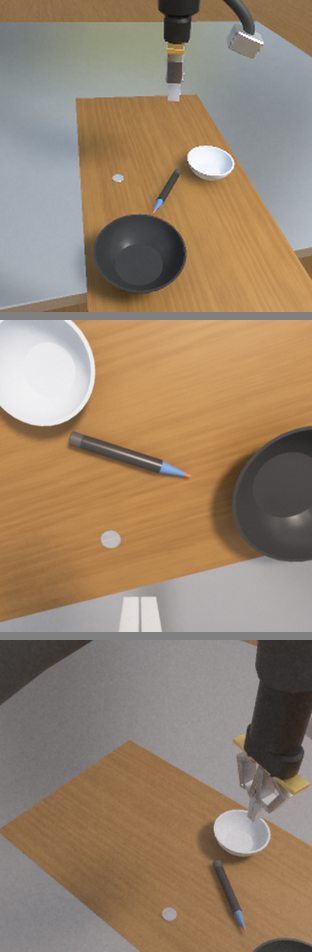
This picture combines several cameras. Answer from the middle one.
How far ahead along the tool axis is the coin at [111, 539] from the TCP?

191 mm

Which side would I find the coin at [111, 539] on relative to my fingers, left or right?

Left

